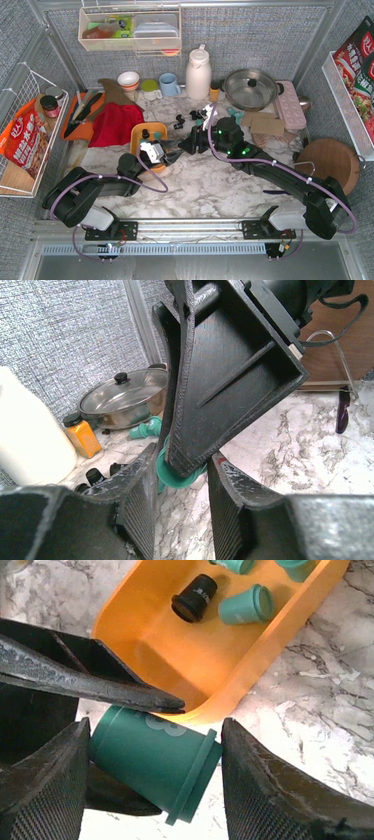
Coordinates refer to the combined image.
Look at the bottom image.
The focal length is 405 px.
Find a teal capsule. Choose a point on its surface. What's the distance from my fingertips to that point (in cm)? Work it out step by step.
Where the fingertips would meet: at (146, 732), depth ≈ 14.9 cm
Teal capsule: at (154, 758), depth ≈ 13.3 cm
Forward = object depth − fingertip depth = 13.3 − 14.9 = -1.6 cm
Right of the fingertips ≈ 0.3 cm
Down from the fingertips ≈ 0.7 cm
Straight-line distance = √(forward² + right² + down²) = √((-1.6)² + 0.3² + 0.7²) = 1.8 cm
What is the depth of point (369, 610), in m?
0.335
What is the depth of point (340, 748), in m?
0.313
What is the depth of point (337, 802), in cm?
7.5
